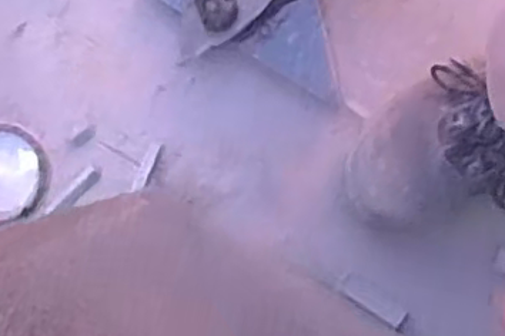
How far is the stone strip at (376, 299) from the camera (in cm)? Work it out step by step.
Edges: (340, 279), (407, 323)
Real size ≈ 6.7 cm
Size in pixels = √((407 − 340)² + (323 − 279)²) = 80 px
Focal length ≈ 790 px
Depth = focal length × real size ÷ size in pixels = 790 × 6.7 ÷ 80 = 66.2 cm
